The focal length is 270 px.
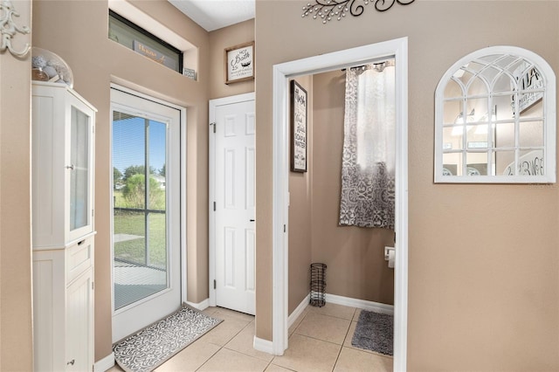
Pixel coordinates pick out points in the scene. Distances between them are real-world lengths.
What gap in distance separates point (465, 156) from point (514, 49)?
0.60 m

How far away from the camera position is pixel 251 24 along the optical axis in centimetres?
268

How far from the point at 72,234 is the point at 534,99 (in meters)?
2.56

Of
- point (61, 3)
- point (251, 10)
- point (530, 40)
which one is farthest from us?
point (251, 10)

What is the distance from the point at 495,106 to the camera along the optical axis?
1487 mm

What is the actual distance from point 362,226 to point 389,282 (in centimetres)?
62

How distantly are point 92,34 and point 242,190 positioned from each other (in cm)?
167

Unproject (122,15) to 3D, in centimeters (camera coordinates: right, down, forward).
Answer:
(-129, -140, 219)

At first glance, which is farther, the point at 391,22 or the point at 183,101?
the point at 183,101

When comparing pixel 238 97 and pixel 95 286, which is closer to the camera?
pixel 95 286

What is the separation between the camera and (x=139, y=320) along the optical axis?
7.64 feet

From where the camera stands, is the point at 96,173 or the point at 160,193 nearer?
the point at 96,173

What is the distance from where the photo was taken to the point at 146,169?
96.1 inches

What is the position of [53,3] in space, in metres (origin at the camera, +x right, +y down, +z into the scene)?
(-1.39, -1.12, 1.64)

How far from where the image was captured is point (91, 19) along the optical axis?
183 centimetres

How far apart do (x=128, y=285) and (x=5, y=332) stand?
109 centimetres

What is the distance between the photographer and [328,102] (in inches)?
116

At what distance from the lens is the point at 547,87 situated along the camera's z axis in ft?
4.49

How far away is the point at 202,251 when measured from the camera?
2789 mm

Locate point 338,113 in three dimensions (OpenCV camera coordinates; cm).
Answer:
(64, -79, 291)

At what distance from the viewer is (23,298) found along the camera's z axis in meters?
1.26

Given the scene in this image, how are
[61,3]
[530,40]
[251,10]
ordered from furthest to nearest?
1. [251,10]
2. [61,3]
3. [530,40]

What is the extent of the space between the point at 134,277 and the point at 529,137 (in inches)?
117
